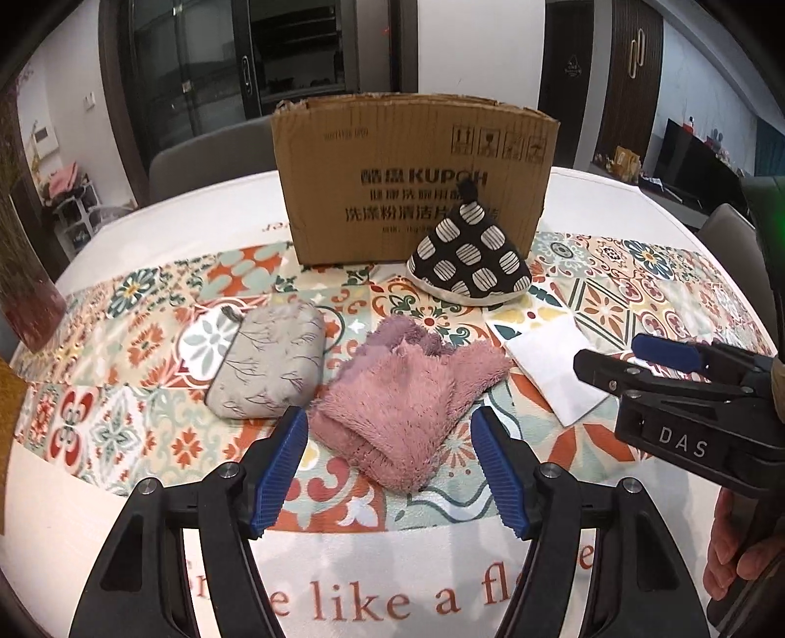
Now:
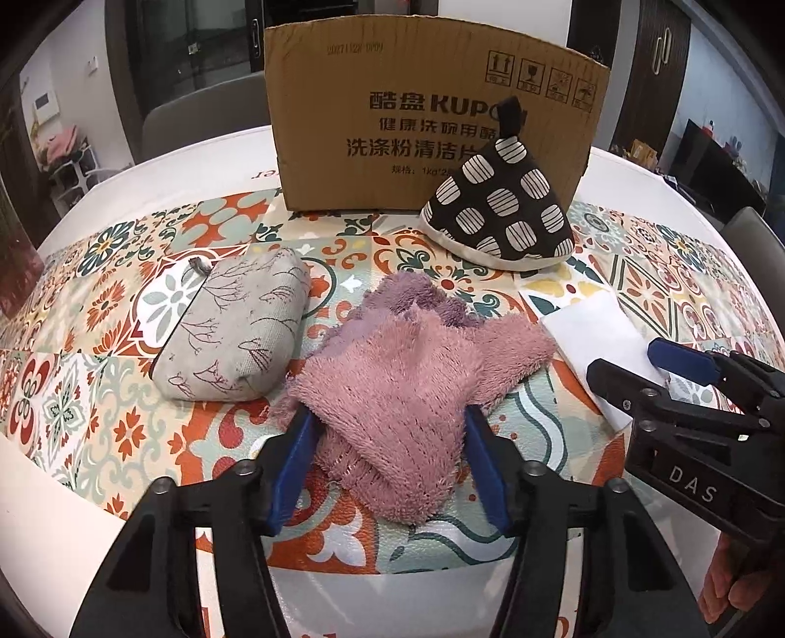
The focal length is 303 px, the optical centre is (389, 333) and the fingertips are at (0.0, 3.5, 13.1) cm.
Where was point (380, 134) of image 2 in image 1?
[371, 203]
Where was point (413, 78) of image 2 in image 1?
[394, 156]
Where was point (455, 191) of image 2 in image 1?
[431, 248]
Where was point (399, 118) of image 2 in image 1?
[384, 189]
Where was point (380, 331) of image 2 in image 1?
[380, 364]
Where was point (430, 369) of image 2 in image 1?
[416, 387]
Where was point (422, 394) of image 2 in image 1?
[411, 404]
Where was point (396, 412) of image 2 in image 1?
[394, 416]
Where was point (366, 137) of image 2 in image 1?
[360, 206]
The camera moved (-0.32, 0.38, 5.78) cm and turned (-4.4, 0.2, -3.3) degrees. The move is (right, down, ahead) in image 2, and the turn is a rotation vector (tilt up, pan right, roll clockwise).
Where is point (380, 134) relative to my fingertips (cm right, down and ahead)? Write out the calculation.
Same point in image 1: (371, 203)
Lens distortion: too large to triangulate
Depth ≈ 16.4 cm
Right of the camera ≈ -0.5 cm
Down from the camera ≈ -12.8 cm
Offset = (right, down, depth) - fingertips = (-0.5, -12.8, 16.4) - (0.0, 3.5, 13.1) = (-0.5, -16.3, 3.3) cm
Between the fingers? no
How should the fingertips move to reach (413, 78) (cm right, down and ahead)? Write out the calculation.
Same point in image 1: (394, 156)
Lens distortion: too large to triangulate
Depth ≈ 13.1 cm
Right of the camera ≈ 1.5 cm
Down from the camera ≈ -15.2 cm
Offset = (right, down, depth) - fingertips = (1.5, -15.2, 13.1) - (0.0, 3.5, 13.1) = (1.5, -18.7, 0.0) cm
Between the fingers? no
